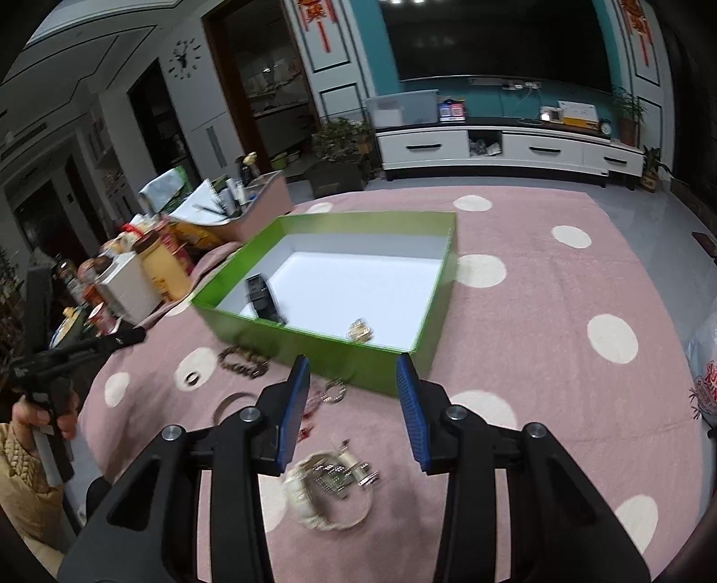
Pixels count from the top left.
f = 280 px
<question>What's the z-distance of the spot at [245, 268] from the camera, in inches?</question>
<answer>Roughly 14.8 in from the viewpoint.</answer>
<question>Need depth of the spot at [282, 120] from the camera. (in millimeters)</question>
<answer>It's 2981 mm away.</answer>
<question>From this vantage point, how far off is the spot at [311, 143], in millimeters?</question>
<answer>Roughly 3541 mm from the viewpoint.</answer>
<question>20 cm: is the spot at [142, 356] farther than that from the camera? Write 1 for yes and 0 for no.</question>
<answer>1</answer>
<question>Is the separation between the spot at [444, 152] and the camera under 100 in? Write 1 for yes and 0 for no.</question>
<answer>1</answer>
